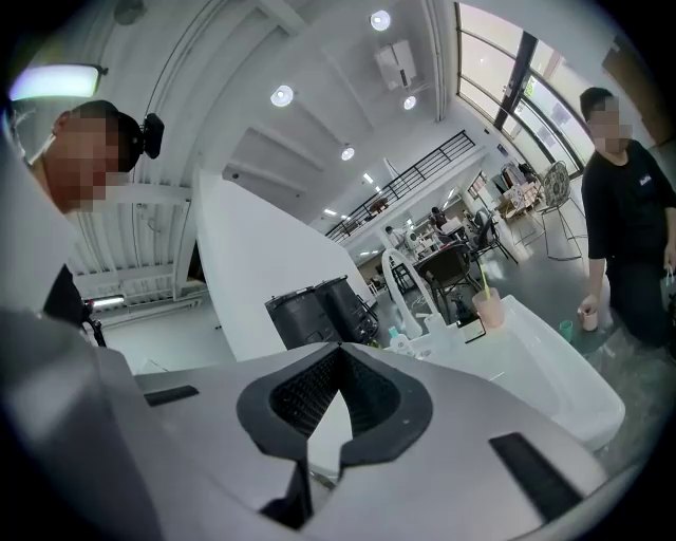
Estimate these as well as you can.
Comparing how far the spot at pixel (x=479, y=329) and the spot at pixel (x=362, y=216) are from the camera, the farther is the spot at pixel (x=362, y=216).
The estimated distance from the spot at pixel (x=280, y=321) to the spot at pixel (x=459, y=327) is 136 cm.
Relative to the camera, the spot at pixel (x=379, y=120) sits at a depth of 415 cm.
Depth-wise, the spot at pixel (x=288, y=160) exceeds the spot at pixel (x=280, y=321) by 308 cm.
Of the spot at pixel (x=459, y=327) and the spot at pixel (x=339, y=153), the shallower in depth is the spot at pixel (x=459, y=327).
